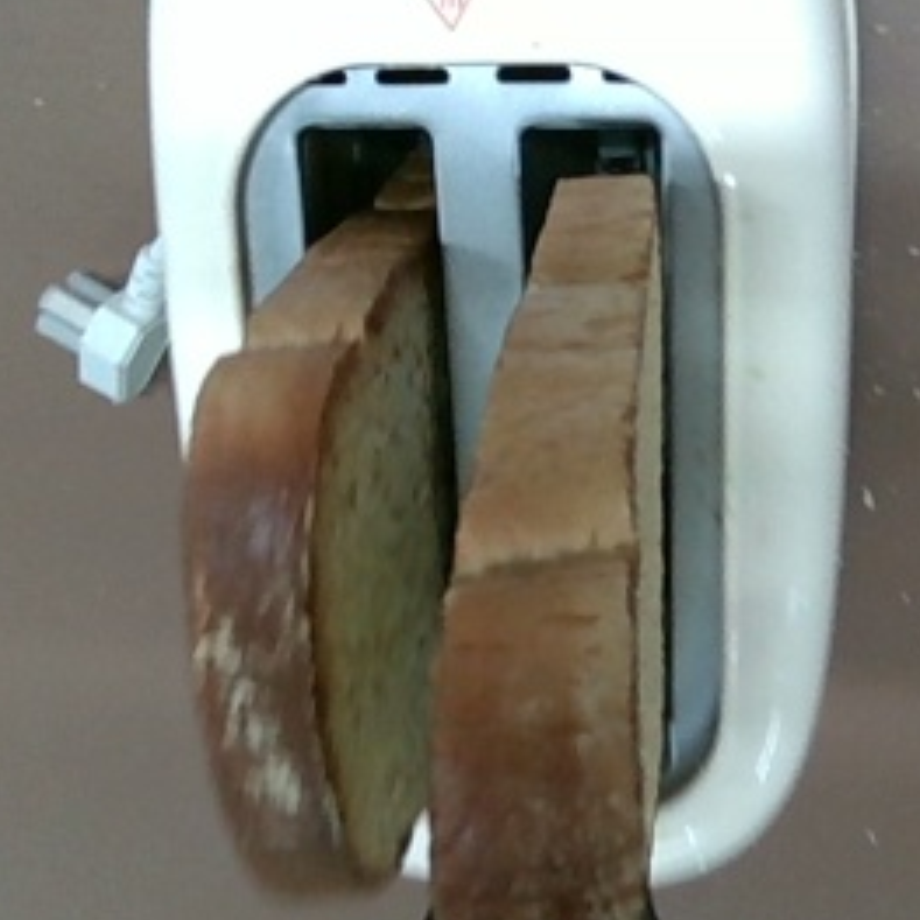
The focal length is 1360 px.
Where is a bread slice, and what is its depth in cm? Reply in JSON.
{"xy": [320, 487], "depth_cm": 19.7}
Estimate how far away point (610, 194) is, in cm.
22.8
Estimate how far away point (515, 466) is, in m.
0.135
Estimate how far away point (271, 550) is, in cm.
19.1
